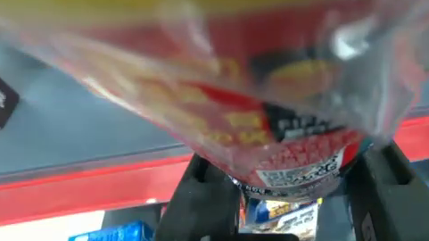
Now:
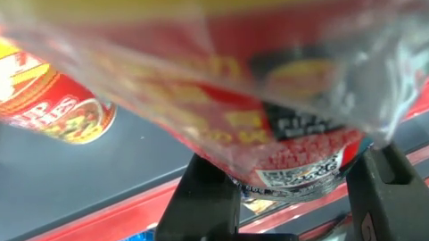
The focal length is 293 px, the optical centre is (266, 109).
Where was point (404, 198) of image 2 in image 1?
on the gripper
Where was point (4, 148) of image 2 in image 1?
[36, 87]
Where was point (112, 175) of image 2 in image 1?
[127, 132]
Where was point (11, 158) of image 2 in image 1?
[38, 97]
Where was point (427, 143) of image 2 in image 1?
out of view
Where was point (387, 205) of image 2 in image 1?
on the gripper
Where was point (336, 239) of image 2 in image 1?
out of view
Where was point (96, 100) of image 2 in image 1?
hidden
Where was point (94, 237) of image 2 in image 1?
[86, 194]
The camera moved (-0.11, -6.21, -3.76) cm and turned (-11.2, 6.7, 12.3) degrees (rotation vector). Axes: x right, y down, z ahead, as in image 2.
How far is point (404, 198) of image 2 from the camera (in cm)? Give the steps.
Match in image 1: it moves with the camera, so can't triangulate
Depth by eye ≈ 7.2 cm
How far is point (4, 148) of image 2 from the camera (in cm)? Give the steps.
Match in image 1: (36, 87)
Lens distortion: small
With the camera's turn undone = (36, 87) rotated by (11.2, -6.7, -12.3) degrees = (-36, 83)
Parallax in y = 83 − 148 = -65 px
Pixels from centre = 83 − 109 = -26 px
Depth = (focal length × move down − pixels from centre × move ahead) ÷ parallax = (293 × (-6.21) − (-26) × (-3.76)) ÷ (-65) = (-1819.53 − 97.76) ÷ (-65) = -1917.29 ÷ (-65) = 29.5 cm
